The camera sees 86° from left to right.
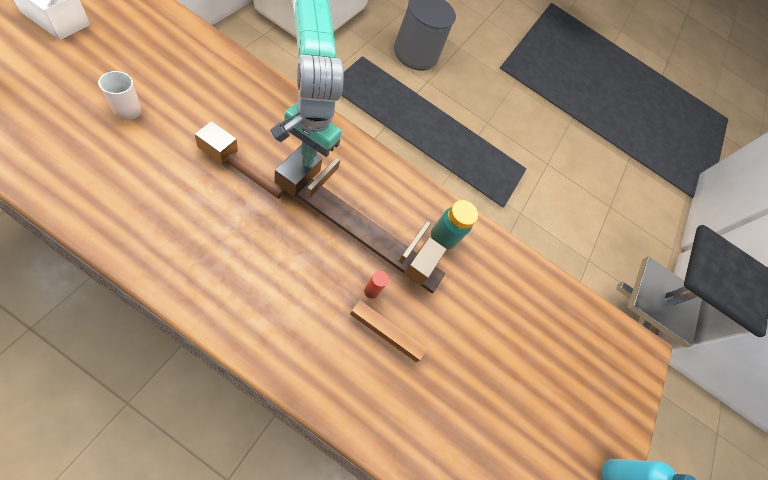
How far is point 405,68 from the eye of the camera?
101.20 inches

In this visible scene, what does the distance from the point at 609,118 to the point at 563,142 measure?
490 mm

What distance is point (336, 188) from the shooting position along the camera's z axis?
3.431 feet

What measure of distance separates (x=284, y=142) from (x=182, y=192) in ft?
0.913

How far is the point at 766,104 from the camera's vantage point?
3474 mm

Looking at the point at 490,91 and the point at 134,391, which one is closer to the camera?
the point at 134,391

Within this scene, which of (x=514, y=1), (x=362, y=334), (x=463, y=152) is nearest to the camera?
(x=362, y=334)

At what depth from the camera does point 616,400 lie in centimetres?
98.6

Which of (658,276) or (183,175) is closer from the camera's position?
(183,175)

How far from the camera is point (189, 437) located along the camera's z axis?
4.840ft

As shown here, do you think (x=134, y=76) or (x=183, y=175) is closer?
(x=183, y=175)

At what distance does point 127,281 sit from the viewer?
2.724 ft

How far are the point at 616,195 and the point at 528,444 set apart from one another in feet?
6.995

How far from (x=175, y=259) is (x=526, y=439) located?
845mm

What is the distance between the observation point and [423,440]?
84.0cm

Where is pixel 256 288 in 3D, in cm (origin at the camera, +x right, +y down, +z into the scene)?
(-27.4, 10.4, 88.8)

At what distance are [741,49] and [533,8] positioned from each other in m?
2.189

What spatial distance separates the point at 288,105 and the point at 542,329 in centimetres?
88.2

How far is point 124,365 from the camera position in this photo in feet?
4.988

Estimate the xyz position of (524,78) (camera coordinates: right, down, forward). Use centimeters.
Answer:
(94.9, -109.1, 278.8)

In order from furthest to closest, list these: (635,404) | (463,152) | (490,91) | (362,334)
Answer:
(490,91) → (463,152) → (635,404) → (362,334)

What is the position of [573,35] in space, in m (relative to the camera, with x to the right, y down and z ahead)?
(1.451, -1.566, 3.160)

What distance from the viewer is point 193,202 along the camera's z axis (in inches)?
36.85
